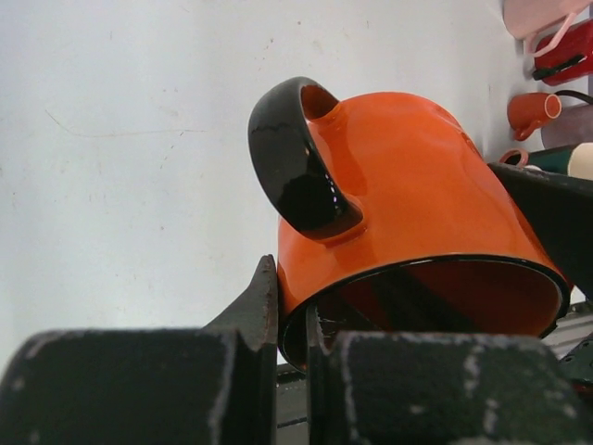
farther one between the spot at pixel column 408, row 169 and the spot at pixel column 145, row 278: the spot at pixel column 145, row 278
the orange mug @ column 408, row 195 camera range: 4 inches
estimated 3D distance, the spot at pixel column 204, row 141 to the spot at pixel column 466, row 148: 15 inches
black handle position in the image: column 292, row 158
